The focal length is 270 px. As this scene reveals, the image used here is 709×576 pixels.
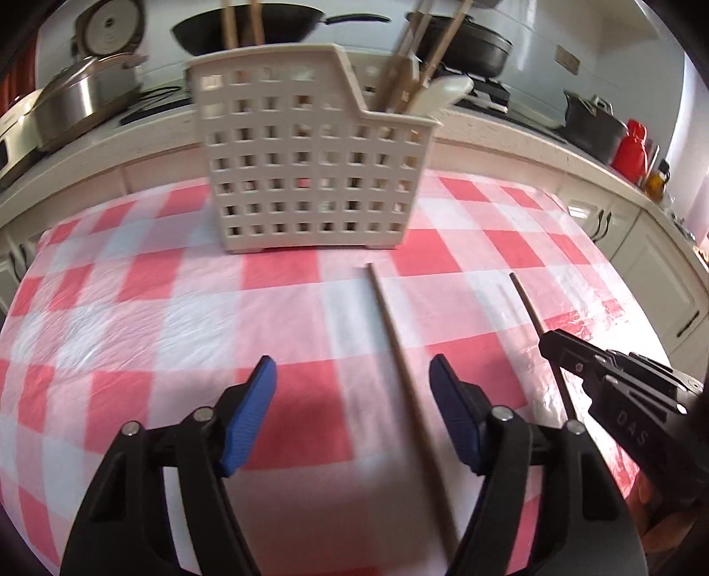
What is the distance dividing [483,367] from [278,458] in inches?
5.11

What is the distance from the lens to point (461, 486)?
105 mm

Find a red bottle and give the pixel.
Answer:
(631, 146)

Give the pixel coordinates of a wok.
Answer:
(244, 26)

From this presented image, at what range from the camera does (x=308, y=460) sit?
0.370 feet

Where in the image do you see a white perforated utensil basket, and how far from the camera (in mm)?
[306,163], 153 mm

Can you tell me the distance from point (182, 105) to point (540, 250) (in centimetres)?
47.7

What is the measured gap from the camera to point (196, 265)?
0.189m

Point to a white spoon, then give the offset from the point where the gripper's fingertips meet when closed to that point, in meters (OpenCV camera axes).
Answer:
(438, 92), offset (0.057, -0.167, 0.010)

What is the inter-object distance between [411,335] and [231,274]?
0.133 meters

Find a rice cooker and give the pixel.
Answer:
[84,102]

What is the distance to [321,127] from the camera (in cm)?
13.5

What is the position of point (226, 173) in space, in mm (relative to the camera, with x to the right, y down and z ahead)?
(-79, -74, 147)

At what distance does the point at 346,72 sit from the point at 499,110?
22.31 inches

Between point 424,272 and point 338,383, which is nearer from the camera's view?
point 338,383

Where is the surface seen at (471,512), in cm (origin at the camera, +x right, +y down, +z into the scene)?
(5.9, 11.1, 9.4)

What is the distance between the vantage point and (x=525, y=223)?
28.4cm

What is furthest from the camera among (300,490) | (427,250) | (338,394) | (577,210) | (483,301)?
(577,210)

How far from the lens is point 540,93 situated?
72.0 cm

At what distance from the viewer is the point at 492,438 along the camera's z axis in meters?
0.066

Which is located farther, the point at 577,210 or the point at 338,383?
the point at 577,210

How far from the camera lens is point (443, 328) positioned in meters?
0.172
